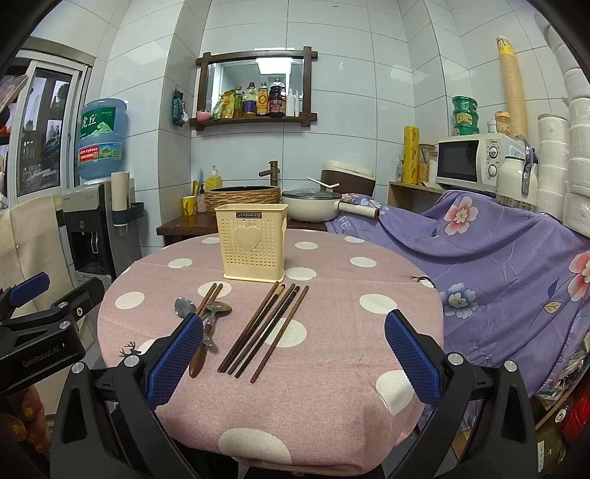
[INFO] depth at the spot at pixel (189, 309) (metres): 0.35
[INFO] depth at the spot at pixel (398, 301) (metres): 0.39
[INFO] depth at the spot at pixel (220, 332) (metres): 0.31
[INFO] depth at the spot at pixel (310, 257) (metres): 0.61
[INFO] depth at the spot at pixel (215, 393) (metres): 0.20
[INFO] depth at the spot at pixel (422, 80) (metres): 1.00
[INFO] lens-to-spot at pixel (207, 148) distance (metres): 1.25
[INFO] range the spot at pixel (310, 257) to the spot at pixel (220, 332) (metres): 0.35
